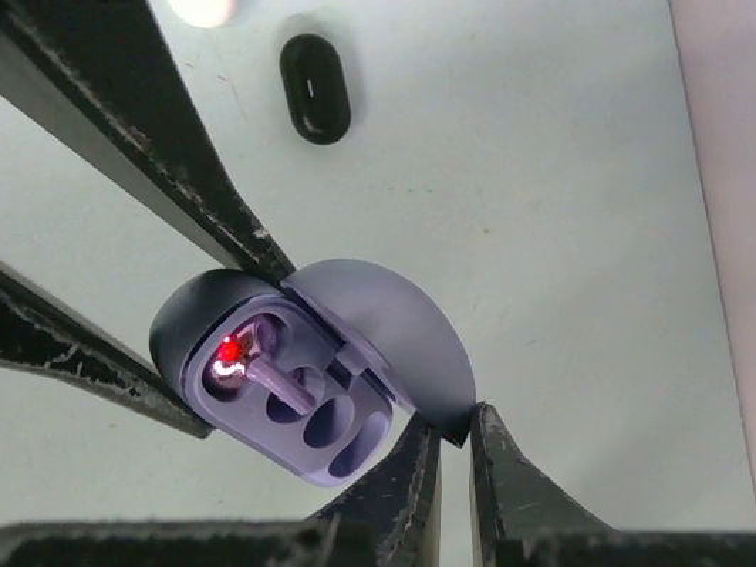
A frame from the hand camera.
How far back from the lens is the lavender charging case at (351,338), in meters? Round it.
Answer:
0.12 meters
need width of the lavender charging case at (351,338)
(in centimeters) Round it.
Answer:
6 centimeters
